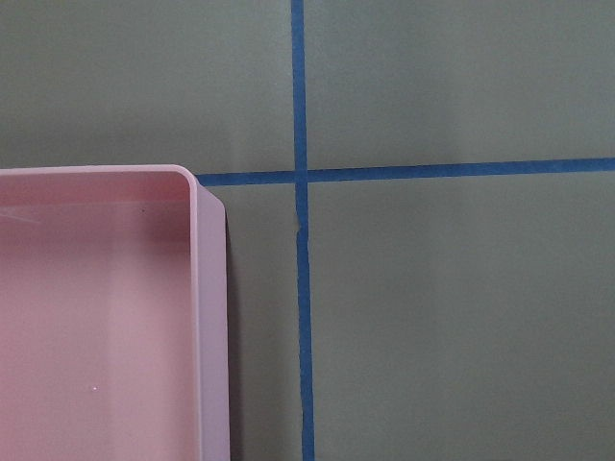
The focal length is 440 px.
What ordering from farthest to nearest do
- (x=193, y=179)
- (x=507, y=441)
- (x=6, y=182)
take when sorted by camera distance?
(x=507, y=441) → (x=6, y=182) → (x=193, y=179)

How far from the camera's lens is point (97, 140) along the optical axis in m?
0.378

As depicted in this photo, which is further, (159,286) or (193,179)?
(159,286)

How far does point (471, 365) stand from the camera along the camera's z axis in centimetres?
35.5

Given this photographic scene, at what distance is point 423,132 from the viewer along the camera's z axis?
0.363 metres

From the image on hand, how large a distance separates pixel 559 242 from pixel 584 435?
0.154 metres

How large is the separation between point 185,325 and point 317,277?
0.379 feet

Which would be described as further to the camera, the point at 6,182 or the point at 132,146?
the point at 132,146

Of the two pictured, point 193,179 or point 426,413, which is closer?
point 193,179

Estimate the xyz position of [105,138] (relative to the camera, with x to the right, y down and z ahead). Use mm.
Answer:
(-173, -77, 378)

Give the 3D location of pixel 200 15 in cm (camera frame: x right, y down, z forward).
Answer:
(-9.2, -18.1, 37.7)

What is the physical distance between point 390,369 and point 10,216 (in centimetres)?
34.5

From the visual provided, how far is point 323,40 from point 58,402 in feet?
1.228

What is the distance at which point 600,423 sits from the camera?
0.348 metres

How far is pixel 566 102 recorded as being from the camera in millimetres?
357

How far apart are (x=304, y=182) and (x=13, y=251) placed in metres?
0.254

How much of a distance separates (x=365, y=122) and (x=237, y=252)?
0.493 ft

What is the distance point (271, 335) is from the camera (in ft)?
1.197

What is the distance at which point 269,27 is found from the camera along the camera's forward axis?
37.3 cm

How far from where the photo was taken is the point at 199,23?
14.82 inches

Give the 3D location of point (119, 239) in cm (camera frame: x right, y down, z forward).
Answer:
(-15.8, 0.9, 37.2)

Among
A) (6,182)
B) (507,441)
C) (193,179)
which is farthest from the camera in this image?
(507,441)

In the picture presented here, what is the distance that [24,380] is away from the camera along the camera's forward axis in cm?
37.2
